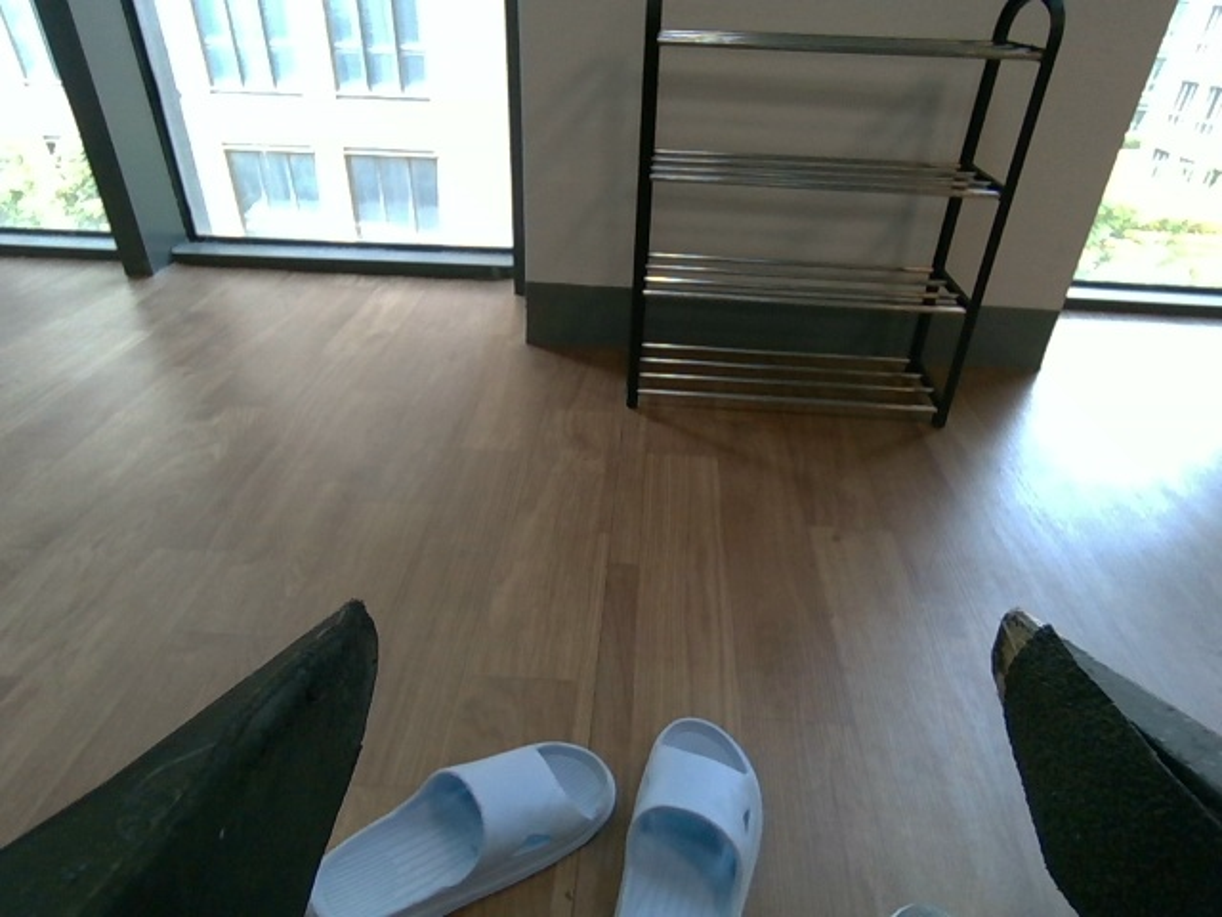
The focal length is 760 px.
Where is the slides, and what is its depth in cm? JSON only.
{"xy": [694, 828], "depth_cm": 60.9}
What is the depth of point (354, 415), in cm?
122.9
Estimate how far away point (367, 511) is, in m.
0.991
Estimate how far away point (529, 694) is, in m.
0.735
